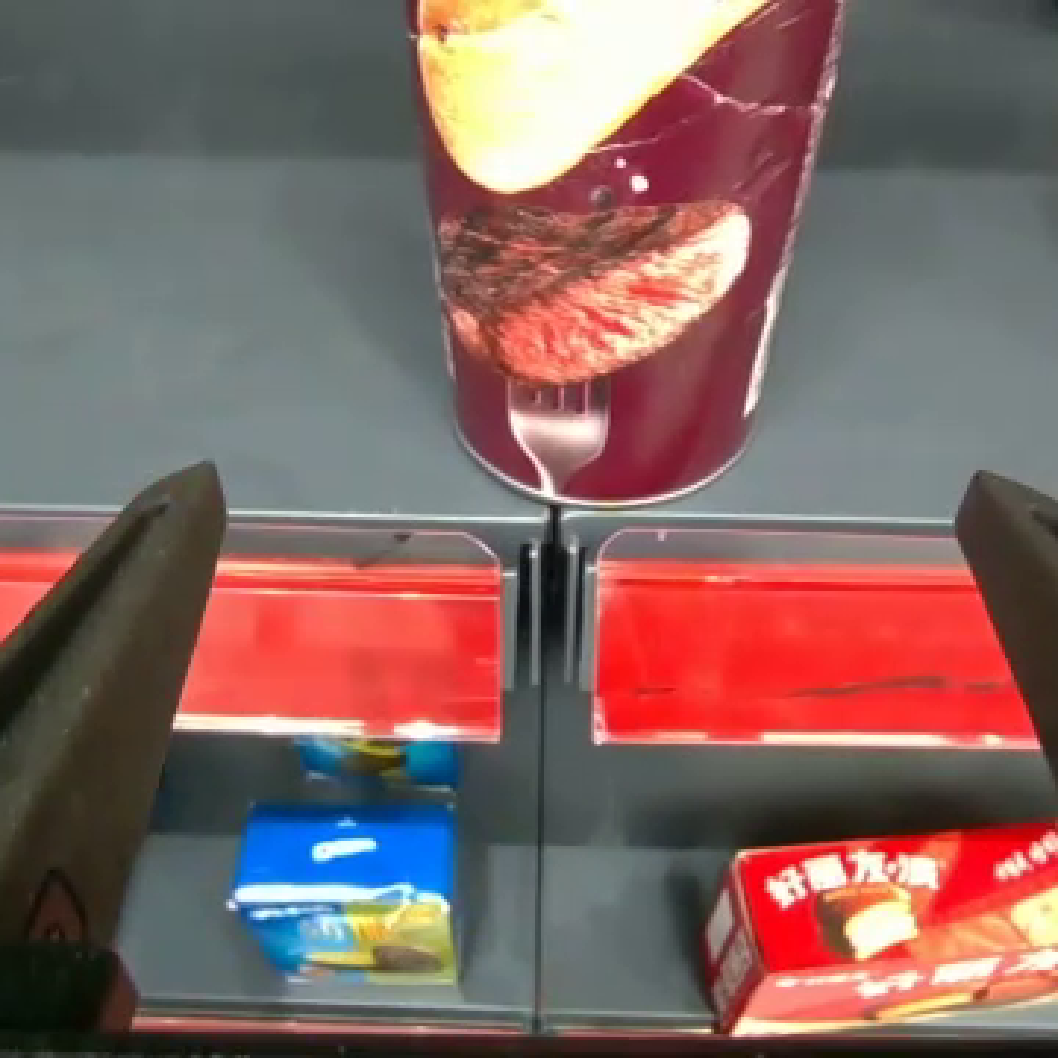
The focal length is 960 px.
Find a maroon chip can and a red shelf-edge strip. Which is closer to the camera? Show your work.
Maroon chip can: at (624, 113), depth: about 13.3 cm
Red shelf-edge strip: at (753, 650), depth: about 19.1 cm
Depths: 13.3 < 19.1
Answer: maroon chip can
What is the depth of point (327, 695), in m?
0.202
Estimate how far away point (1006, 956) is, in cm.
42.4
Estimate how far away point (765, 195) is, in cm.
14.8
